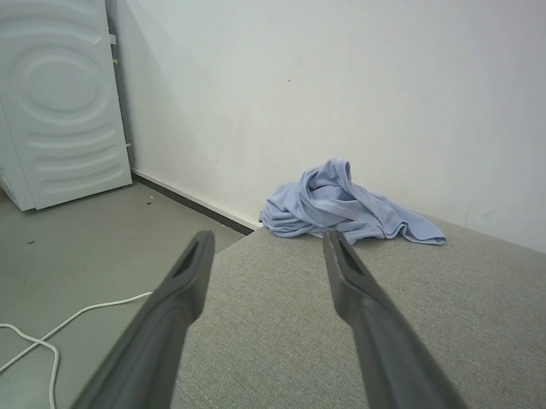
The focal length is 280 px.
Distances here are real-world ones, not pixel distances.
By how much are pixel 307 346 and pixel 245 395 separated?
70mm

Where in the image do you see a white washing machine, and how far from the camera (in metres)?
(42, 96), 1.073 metres

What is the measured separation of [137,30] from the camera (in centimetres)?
115.8

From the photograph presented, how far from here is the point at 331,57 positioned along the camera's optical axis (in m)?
0.693

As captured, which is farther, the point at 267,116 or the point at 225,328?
the point at 267,116

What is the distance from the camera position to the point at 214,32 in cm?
89.7

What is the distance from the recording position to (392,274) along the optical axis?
0.355m

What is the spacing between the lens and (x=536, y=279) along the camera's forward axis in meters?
0.353

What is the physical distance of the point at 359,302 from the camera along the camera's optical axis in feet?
0.246

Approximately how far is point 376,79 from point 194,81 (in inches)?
26.91

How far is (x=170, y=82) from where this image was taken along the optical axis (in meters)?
1.131

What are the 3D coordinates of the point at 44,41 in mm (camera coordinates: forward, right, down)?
(1019, -870, -619)

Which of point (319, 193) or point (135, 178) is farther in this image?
point (135, 178)

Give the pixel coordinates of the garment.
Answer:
(337, 205)

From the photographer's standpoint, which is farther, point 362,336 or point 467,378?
point 467,378

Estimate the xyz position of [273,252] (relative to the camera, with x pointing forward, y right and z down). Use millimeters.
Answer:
(414, 0, 71)

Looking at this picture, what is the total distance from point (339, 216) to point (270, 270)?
12.3cm

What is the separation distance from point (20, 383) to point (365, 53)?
1054 mm

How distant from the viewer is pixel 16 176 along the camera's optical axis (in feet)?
3.570
